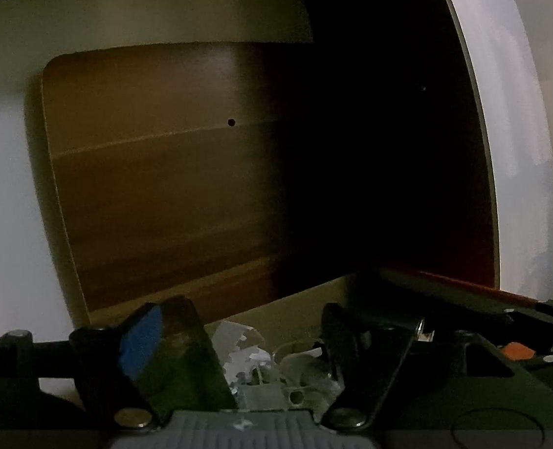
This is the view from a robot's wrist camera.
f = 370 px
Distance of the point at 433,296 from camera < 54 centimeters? yes
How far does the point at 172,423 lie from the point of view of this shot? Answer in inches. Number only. 2.3
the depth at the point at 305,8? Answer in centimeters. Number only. 38.3
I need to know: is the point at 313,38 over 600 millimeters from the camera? no
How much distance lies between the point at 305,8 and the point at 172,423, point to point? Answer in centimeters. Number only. 44.2
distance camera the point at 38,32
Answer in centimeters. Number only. 22.9
